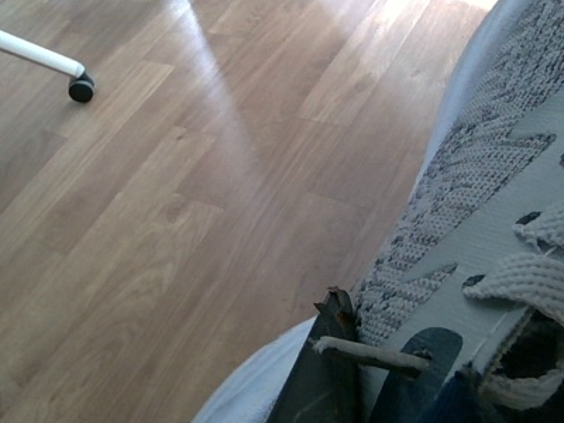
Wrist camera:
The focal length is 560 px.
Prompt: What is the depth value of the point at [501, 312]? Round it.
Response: About 0.07 m

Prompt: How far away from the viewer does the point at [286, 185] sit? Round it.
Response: About 0.84 m

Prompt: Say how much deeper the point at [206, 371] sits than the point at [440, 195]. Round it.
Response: About 0.61 m

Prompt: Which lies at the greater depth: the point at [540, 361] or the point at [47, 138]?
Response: The point at [47, 138]

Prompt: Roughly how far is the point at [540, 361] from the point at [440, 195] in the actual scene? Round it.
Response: About 0.03 m

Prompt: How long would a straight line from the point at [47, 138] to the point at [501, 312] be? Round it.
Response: About 1.23 m

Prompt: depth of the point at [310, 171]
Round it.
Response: About 0.84 m

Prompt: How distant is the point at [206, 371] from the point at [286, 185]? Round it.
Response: About 0.29 m

